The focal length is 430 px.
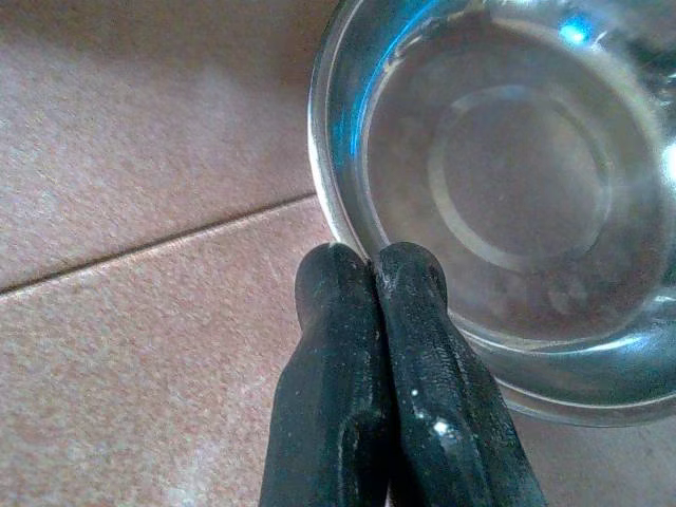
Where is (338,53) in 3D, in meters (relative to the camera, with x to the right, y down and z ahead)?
(0.000, -0.066, 0.137)

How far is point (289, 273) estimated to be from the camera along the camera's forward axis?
122 mm

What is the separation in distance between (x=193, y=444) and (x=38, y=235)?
2.41 inches

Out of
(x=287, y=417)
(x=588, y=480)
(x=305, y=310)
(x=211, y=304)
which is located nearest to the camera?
(x=287, y=417)

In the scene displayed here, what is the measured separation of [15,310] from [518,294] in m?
0.144

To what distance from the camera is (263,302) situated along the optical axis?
11.6 cm

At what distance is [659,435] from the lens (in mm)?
153

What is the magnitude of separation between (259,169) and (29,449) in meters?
0.088

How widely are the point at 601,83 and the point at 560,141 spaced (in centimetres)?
2.7

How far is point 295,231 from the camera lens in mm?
127

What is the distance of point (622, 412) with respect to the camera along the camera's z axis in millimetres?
123

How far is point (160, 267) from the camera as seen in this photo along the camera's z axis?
108mm

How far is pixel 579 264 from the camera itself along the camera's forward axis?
6.13 inches

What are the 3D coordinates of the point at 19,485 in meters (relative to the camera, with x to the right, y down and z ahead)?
(-0.061, 0.044, 0.081)

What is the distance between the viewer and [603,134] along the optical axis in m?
0.166

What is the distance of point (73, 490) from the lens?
0.084 m

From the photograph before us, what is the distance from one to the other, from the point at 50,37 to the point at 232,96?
52 mm

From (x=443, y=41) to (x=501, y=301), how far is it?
0.098 meters

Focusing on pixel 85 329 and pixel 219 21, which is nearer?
pixel 85 329

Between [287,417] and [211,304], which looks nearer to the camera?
[287,417]

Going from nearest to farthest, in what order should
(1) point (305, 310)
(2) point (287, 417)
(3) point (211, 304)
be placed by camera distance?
(2) point (287, 417) → (1) point (305, 310) → (3) point (211, 304)

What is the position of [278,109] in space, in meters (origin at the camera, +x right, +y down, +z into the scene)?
(-0.020, -0.049, 0.141)

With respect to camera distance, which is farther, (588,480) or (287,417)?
(588,480)
